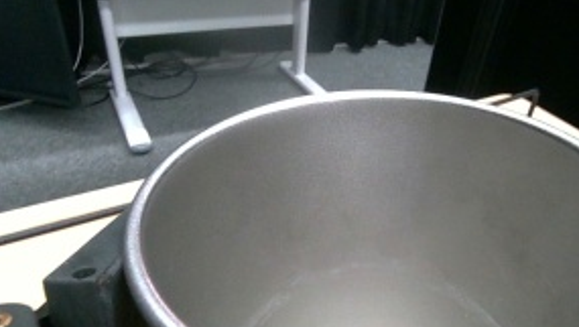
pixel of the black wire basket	Not visible.
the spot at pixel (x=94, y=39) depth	189.9cm.
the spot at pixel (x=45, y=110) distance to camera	170.1cm.
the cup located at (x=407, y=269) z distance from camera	11.9cm.
